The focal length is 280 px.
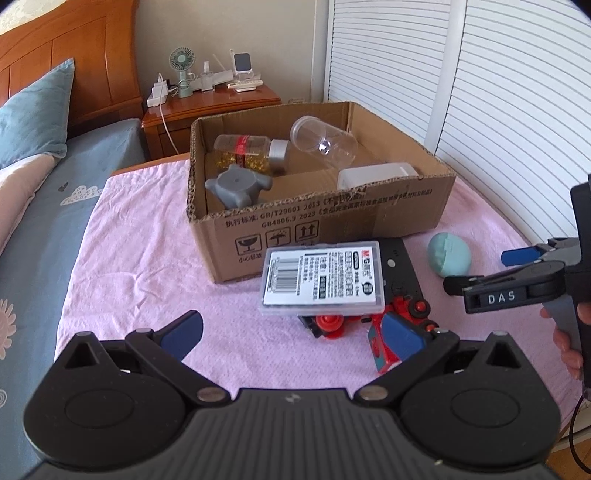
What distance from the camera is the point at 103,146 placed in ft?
2.136

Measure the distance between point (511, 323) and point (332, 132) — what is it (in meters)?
0.289

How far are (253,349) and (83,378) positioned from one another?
150mm

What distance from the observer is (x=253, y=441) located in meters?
0.045

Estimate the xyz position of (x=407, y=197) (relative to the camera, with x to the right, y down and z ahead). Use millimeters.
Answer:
(104, -45, 228)

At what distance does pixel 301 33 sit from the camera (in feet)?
3.190

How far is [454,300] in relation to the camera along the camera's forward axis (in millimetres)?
221

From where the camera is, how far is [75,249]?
376mm

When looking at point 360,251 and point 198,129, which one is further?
point 198,129

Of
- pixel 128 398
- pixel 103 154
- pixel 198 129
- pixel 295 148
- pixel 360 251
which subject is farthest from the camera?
pixel 103 154

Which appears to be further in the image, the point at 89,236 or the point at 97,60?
the point at 97,60

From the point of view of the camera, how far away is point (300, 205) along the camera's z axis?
198 mm

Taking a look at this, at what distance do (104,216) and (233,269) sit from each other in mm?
224

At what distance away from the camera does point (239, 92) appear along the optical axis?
34.49 inches

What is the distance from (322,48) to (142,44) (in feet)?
2.638

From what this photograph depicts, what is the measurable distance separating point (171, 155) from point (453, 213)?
85.6 cm

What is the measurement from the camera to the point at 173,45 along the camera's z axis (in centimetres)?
83.2

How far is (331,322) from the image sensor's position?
0.183 metres

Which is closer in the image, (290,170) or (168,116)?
(290,170)

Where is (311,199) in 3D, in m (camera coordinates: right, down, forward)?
(0.014, -0.035, 0.198)

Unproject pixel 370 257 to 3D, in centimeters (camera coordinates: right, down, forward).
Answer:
(5.6, 0.7, 18.9)

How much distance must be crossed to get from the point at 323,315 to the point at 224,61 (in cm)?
120.0

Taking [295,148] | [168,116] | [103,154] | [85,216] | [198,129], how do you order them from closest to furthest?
1. [198,129]
2. [295,148]
3. [85,216]
4. [103,154]
5. [168,116]
